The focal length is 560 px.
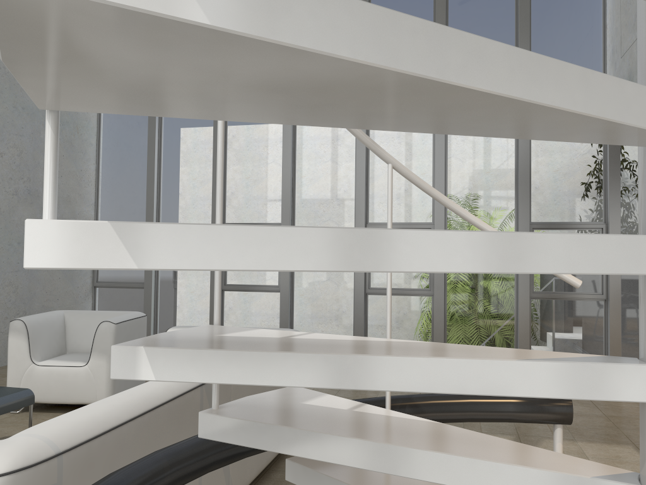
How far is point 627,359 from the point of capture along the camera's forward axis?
918 mm

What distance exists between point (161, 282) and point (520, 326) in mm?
4414

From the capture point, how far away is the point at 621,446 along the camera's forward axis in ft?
11.7

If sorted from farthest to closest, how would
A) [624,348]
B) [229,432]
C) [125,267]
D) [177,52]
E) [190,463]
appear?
[624,348], [190,463], [229,432], [125,267], [177,52]

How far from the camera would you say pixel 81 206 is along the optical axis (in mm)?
7208

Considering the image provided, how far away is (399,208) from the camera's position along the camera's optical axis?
21.6 ft

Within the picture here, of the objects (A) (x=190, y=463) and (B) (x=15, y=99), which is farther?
(B) (x=15, y=99)

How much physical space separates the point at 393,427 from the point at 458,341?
213 inches

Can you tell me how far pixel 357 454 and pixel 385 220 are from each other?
5.58 metres

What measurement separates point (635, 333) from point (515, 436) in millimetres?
3016

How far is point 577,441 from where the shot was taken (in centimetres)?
368

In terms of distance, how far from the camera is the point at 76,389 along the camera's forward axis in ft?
13.5

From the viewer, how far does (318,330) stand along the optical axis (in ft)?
22.2

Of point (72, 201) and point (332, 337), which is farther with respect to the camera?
point (72, 201)

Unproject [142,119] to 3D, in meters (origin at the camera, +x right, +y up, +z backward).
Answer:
(-2.38, 1.62, -7.40)

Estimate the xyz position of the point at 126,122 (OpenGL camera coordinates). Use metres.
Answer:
(-2.62, 1.60, -7.45)

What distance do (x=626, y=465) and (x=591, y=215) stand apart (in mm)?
3481

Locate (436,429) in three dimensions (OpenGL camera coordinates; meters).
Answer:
(0.24, -0.40, -1.20)

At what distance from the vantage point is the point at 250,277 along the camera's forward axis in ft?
22.9

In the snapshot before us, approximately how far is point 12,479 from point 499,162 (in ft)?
19.5

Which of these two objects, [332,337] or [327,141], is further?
[327,141]

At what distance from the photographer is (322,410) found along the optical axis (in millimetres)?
1336

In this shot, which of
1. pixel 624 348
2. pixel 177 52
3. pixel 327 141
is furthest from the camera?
pixel 327 141
